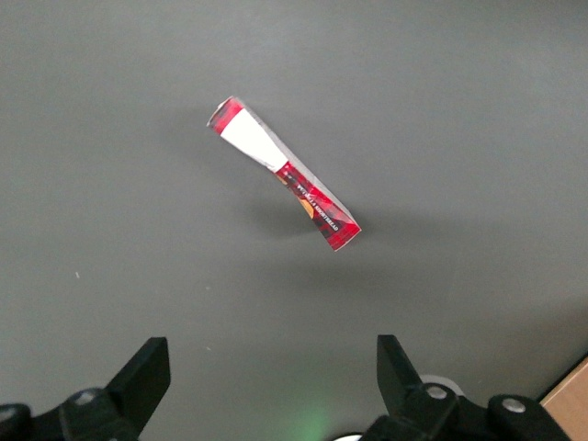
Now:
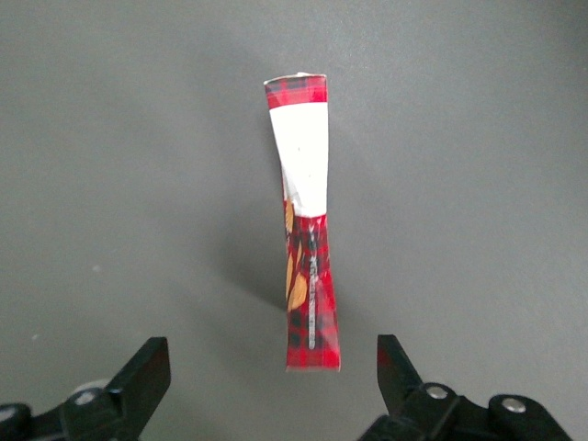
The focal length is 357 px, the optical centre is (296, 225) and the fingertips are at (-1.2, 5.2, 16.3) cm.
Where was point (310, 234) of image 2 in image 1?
[287, 176]
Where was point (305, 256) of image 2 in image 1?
[295, 189]
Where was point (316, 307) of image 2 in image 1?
[321, 208]
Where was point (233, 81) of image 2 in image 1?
[193, 131]
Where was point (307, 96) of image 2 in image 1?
[232, 114]
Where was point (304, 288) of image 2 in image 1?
[308, 204]
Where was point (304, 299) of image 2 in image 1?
[312, 209]
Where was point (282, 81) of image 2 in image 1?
[215, 116]
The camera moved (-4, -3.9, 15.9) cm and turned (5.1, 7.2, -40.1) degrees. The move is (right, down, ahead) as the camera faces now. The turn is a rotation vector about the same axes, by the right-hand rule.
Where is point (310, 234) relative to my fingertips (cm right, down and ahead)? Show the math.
Same point in image 1: (287, 176)
Lens distortion: small
With the camera's turn undone = (287, 176) rotated by (-5.1, -7.2, 40.1) degrees = (269, 196)
Shift in x = 269 - 310 = -41 px
Pixels from centre = 269 - 296 = -27 px
Depth = (focal length * move right - pixels from centre * move ahead) / shift = (357 * (-4) - (-27) * 15.9) / (-41) = (-1428 - (-429.3)) / (-41) = -998.7 / (-41) = 24.4 cm
Right of the camera = (x - centre x) * depth / focal length = (310 - 296) * 24.4 / 357 = 1.0 cm
Down from the camera = (y - centre y) * depth / focal length = (234 - 225) * 24.4 / 357 = 0.6 cm
Offset = (right, down, depth) - fingertips = (1.0, 0.6, 24.4) - (-1.2, 5.2, 16.3) = (2.2, -4.6, 8.1) cm
Between the fingers? no
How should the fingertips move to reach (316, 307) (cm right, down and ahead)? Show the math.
Same point in image 1: (321, 208)
Lens distortion: small
With the camera's turn undone = (321, 208) rotated by (-5.1, -7.2, 40.1) degrees = (274, 242)
Shift in y = 242 - 307 = -65 px
Pixels from centre = 242 - 225 = 17 px
Depth = (focal length * move down - pixels from centre * move ahead) / shift = (357 * (-3.9) - 17 * 15.9) / (-65) = (-1392.3 - 270.3) / (-65) = -1662.6 / (-65) = 25.6 cm
Right of the camera = (x - centre x) * depth / focal length = (316 - 296) * 25.6 / 357 = 1.4 cm
Down from the camera = (y - centre y) * depth / focal length = (307 - 225) * 25.6 / 357 = 5.9 cm
Offset = (right, down, depth) - fingertips = (1.4, 5.9, 25.6) - (-1.2, 5.2, 16.3) = (2.6, 0.7, 9.3) cm
Between the fingers? no
